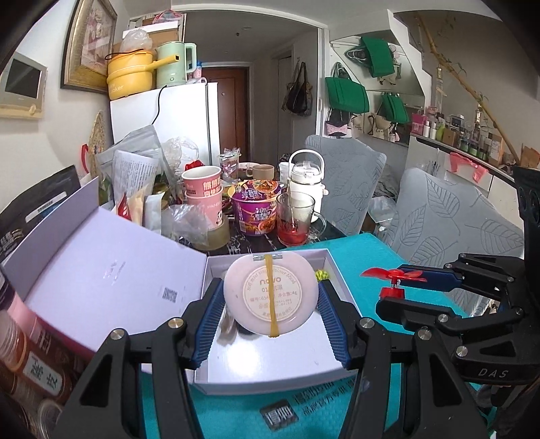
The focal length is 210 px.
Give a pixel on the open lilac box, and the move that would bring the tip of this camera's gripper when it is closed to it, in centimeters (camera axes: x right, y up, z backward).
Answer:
(270, 373), offset (0.2, -16.1, -9.9)

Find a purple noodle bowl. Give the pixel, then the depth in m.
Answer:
(257, 206), 0.472 m

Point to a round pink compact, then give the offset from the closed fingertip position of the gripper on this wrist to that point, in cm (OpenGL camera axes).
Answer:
(243, 298), offset (-1.4, -0.3, 2.4)

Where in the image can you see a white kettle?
(305, 182)

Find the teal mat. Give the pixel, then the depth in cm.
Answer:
(371,249), 44.2 cm

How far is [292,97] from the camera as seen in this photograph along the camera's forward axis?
190.2 cm

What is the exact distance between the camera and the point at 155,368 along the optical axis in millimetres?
50

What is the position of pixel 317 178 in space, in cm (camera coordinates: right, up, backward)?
(12.6, 12.9, -51.4)

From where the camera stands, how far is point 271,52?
229.2 centimetres

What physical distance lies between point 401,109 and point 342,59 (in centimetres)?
90.1

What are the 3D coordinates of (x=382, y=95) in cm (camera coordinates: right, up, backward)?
(129.9, 151.4, -173.0)

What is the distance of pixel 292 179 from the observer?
52.8 cm

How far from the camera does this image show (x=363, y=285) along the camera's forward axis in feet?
1.182

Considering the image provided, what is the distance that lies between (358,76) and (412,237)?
2.051 m

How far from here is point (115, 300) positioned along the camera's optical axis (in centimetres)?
18.5

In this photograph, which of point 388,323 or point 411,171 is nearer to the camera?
point 388,323

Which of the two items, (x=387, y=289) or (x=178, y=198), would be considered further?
(x=178, y=198)

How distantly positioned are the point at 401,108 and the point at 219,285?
105.76 inches

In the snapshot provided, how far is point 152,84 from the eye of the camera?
0.672 m

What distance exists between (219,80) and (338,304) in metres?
4.049

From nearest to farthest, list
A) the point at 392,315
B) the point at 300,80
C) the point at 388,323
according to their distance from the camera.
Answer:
the point at 392,315 < the point at 388,323 < the point at 300,80

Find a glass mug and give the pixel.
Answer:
[297,219]

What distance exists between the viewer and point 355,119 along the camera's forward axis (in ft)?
5.749
